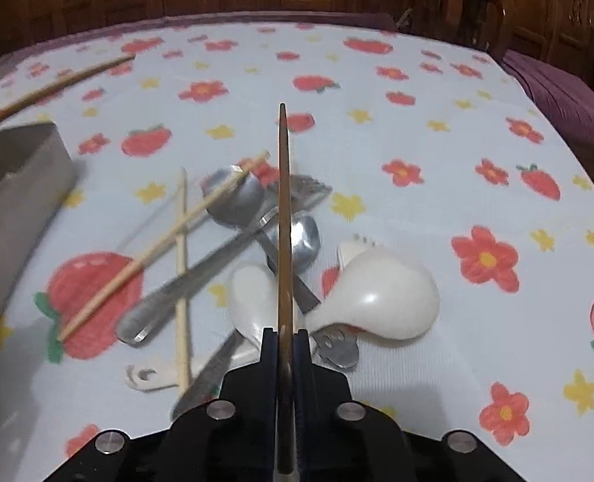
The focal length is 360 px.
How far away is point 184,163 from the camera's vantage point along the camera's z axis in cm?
28.0

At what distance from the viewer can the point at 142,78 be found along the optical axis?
16.01 inches

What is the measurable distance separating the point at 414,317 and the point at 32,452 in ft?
0.716

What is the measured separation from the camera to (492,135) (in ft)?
1.102

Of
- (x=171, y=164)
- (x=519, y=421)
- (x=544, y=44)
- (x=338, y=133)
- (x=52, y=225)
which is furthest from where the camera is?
(x=544, y=44)

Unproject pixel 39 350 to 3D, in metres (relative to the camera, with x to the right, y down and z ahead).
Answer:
(-0.156, 0.065, 0.167)

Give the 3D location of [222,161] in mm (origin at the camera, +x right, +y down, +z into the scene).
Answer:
(-60, -65, 281)

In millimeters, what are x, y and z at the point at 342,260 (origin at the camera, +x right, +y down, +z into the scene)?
(25, 11, 193)

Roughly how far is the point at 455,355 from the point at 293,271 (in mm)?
106

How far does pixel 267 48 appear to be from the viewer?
46.6cm

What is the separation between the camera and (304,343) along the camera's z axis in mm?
110

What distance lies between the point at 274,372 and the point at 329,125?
27.1 centimetres

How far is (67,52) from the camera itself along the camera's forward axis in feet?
1.798

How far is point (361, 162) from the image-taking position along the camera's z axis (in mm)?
285

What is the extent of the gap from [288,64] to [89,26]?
125.4 cm

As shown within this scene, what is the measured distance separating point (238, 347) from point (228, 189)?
11.0 cm

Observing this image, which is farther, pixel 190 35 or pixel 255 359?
pixel 190 35

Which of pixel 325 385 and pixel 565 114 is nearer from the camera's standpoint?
pixel 325 385

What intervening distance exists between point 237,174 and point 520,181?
256 millimetres

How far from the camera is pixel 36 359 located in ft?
0.533

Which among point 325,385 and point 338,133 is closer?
point 325,385

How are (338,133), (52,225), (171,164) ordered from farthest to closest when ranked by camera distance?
(338,133) > (171,164) > (52,225)

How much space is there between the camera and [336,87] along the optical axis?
1.243ft
